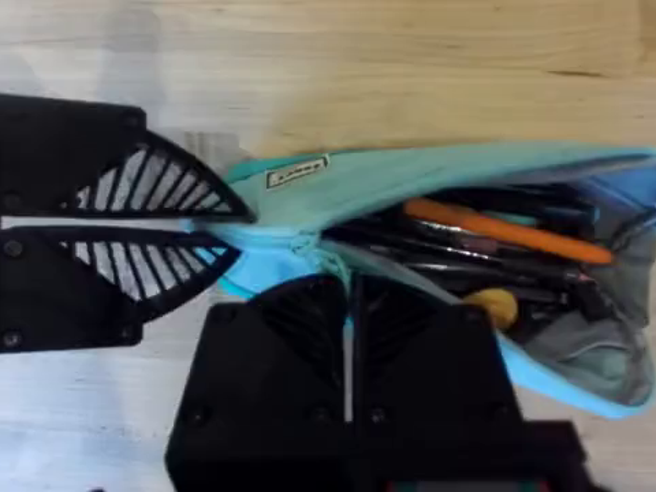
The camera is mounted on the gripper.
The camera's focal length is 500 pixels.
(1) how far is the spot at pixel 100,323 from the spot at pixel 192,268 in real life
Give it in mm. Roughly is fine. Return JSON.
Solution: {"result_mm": 42}
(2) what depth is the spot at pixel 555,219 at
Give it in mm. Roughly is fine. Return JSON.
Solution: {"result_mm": 252}
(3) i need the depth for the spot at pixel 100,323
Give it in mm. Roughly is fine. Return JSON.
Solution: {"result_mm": 177}
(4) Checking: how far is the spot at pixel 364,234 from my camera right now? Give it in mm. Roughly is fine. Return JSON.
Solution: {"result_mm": 239}
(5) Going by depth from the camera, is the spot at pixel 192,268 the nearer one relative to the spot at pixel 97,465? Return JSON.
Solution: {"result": true}
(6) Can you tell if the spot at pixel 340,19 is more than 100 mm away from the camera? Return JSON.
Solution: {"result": true}
